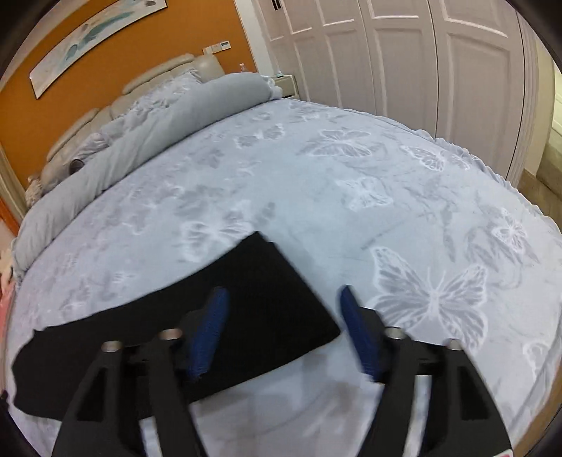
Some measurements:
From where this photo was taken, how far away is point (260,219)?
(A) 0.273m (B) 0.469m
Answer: A
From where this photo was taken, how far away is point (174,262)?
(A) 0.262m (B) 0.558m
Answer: A
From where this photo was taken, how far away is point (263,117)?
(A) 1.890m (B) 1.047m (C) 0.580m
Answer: C
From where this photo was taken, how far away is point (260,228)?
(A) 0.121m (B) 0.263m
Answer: B
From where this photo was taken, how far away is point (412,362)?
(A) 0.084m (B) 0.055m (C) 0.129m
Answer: B
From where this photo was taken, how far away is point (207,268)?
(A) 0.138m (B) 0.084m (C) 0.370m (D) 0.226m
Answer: D
